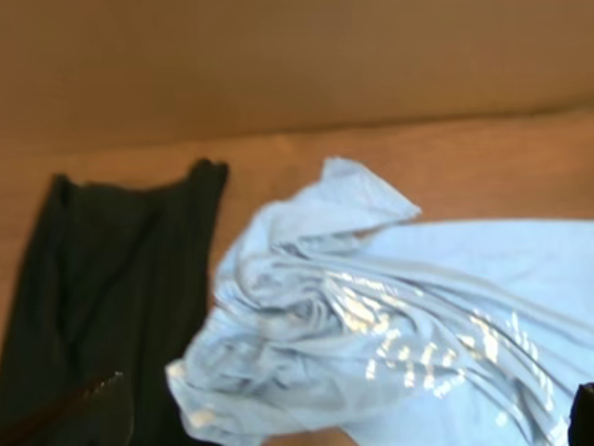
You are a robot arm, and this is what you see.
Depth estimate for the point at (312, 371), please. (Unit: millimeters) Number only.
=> 471
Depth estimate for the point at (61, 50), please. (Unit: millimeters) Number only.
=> 434
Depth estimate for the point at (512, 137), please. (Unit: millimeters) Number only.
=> 547
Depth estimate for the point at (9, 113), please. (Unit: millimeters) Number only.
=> 518
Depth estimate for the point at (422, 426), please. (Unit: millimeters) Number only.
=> 440
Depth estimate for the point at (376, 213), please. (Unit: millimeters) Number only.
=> 526
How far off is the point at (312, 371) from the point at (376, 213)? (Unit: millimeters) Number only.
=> 188
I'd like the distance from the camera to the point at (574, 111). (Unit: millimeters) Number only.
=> 553
